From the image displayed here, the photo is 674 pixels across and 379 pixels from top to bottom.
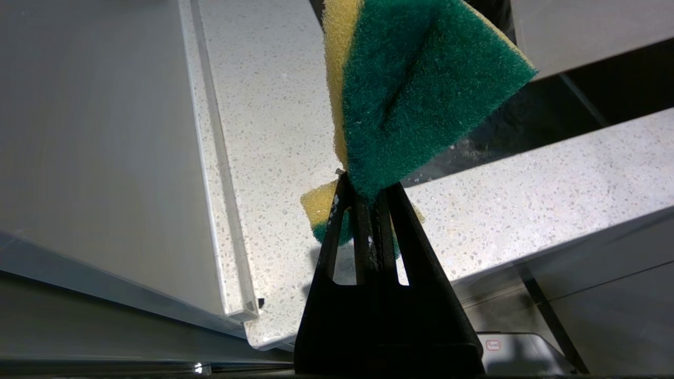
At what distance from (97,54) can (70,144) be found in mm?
81

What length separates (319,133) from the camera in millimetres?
386

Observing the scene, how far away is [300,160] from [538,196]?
24.8 cm

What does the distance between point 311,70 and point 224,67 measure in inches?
4.54

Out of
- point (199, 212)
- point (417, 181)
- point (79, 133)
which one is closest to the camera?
point (79, 133)

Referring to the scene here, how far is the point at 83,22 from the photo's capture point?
207mm

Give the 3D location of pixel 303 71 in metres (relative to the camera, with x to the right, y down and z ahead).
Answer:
(-0.044, -0.157, 0.436)

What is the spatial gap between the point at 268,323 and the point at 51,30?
9.83 inches

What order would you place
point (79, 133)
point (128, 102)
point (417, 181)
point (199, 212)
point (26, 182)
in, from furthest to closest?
point (417, 181), point (199, 212), point (128, 102), point (79, 133), point (26, 182)

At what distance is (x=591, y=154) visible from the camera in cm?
36.2

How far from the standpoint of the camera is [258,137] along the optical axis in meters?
0.389

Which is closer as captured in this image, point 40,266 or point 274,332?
point 40,266

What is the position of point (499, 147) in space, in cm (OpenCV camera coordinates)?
(18.0, -5.2, 37.6)

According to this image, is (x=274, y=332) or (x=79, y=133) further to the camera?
(x=274, y=332)

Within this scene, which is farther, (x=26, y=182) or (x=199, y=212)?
(x=199, y=212)

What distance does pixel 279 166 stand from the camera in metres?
0.369

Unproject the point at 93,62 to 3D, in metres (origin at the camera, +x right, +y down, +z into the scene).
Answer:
(-0.146, -0.079, 0.202)

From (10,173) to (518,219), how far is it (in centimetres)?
36.4

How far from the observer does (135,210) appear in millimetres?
197

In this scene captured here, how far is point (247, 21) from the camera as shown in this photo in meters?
0.490

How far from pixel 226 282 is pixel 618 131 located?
437 mm

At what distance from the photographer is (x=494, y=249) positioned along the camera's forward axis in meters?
0.319

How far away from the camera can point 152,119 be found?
0.256 m
